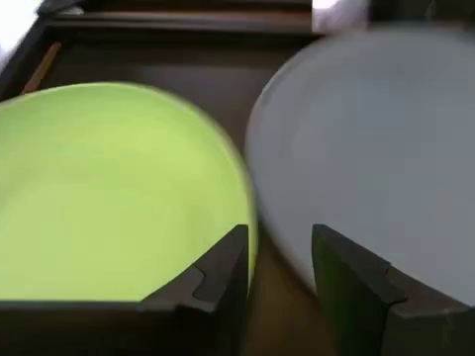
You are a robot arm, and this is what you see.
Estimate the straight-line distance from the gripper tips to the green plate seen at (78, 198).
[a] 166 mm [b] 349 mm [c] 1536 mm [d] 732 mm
[a] 166 mm
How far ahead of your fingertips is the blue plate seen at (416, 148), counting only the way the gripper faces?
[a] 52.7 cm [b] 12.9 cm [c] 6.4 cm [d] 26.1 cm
[b] 12.9 cm
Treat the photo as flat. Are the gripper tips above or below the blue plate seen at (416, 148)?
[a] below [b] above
[a] below
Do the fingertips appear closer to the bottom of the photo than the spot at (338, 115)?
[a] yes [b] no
[a] yes
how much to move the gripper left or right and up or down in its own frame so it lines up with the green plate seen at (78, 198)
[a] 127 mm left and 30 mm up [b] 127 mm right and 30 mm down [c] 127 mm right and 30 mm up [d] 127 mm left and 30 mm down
[d] 127 mm left and 30 mm down
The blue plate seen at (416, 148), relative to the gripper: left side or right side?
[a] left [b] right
[b] right
